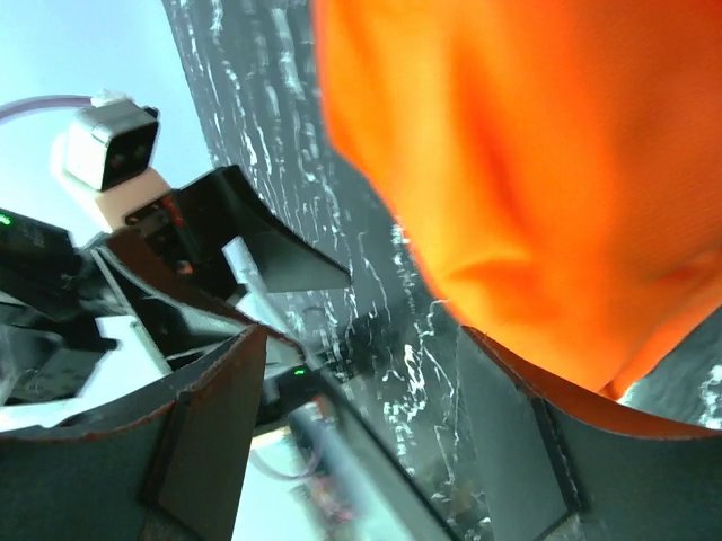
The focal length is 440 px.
1. is the spot at (181, 103) more distant from the lens than the spot at (474, 246)
yes
2. In this picture, how far from the camera is the spot at (281, 33)?
Its depth is about 12.9in.
3. Which is the more distant of the spot at (597, 470) and the spot at (272, 198)?
My answer is the spot at (272, 198).
4. How much distance separates the camera from the spot at (86, 313)?
Roughly 12.7in from the viewpoint.
5. Distance between the spot at (42, 384) and the spot at (281, 33) please
Best guess: 12.4in.
